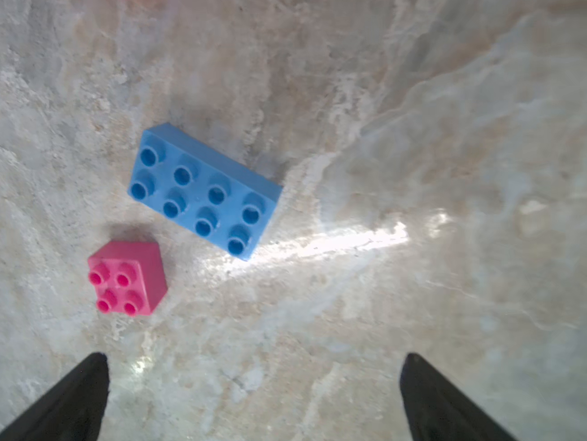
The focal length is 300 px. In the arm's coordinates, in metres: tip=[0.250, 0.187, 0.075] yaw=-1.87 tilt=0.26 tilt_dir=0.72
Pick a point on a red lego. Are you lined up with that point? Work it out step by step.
Red lego: pixel (127, 272)
Going straight down, the gripper lands at: (290, 261)
Gap right in the image: about -0.079 m
Gap up in the image: about -0.005 m
Image right, in the arm's axes = (cos(yaw), sin(yaw)) = (cos(-1.87), sin(-1.87)) = (-0.295, -0.956)
Image up, in the arm's axes = (-sin(yaw), cos(yaw)) = (0.956, -0.295)
Move = gap right * image right + gap up * image up = -0.079 * (-0.295, -0.956) + (-0.005) * (0.956, -0.295) = (0.019, 0.077) m
Goal = tip + move = (0.250, 0.187) + (0.019, 0.077) = (0.269, 0.264) m
Length of the move = sqrt(0.019^2 + 0.077^2) = 0.079 m
Lined up (within 0.02 m)? 0.079 >= 0.02, so no
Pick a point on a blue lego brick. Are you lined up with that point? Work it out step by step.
Blue lego brick: pixel (190, 183)
Going straight down, the gripper lands at: (290, 261)
Gap right in the image: about -0.040 m
Gap up in the image: about 0.043 m
Image right, in the arm's axes = (cos(yaw), sin(yaw)) = (cos(-1.87), sin(-1.87)) = (-0.295, -0.956)
Image up, in the arm's axes = (-sin(yaw), cos(yaw)) = (0.956, -0.295)
Move = gap right * image right + gap up * image up = -0.040 * (-0.295, -0.956) + 0.043 * (0.956, -0.295) = (0.053, 0.026) m
Goal = tip + move = (0.250, 0.187) + (0.053, 0.026) = (0.303, 0.213) m
Length of the move = sqrt(0.053^2 + 0.026^2) = 0.059 m
Lined up (within 0.02 m)? 0.059 >= 0.02, so no
